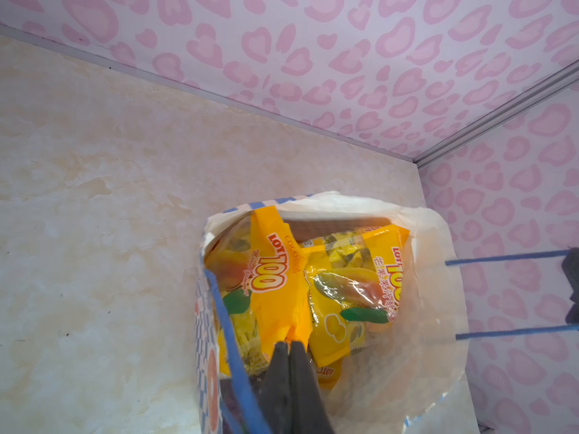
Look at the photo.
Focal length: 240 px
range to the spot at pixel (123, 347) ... 334 mm
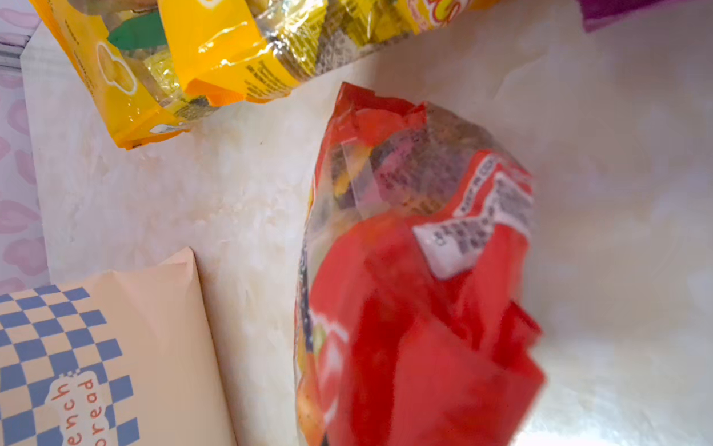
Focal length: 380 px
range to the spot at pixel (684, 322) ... 132 mm
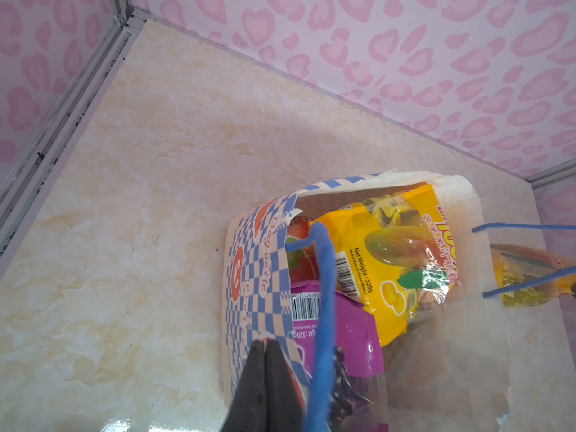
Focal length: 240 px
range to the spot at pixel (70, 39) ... 403 mm
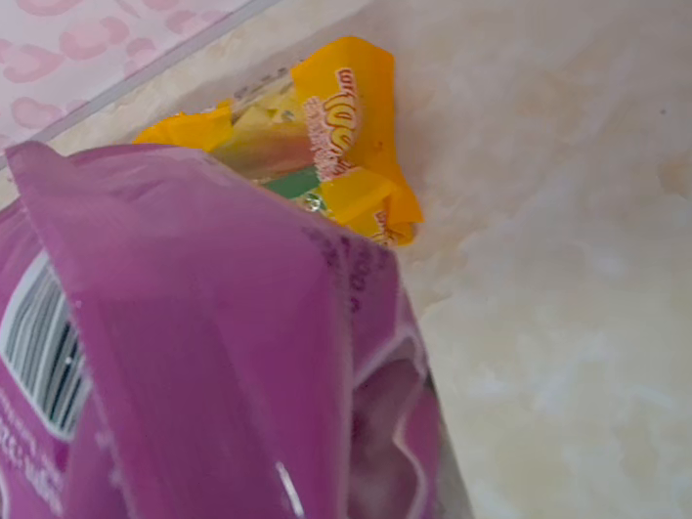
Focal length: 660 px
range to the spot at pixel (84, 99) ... 677 mm
